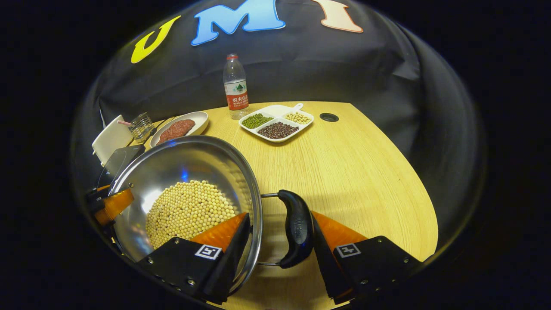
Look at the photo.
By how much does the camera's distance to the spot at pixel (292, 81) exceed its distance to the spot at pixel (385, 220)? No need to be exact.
28 centimeters

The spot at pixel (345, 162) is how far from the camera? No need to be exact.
23 centimeters

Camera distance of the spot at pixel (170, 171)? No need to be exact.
19 centimeters

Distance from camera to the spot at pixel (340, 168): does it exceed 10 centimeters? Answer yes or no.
yes

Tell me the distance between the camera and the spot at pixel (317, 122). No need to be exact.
34 centimeters

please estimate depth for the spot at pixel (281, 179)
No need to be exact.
21 centimeters

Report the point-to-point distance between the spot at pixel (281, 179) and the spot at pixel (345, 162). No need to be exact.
12 centimeters

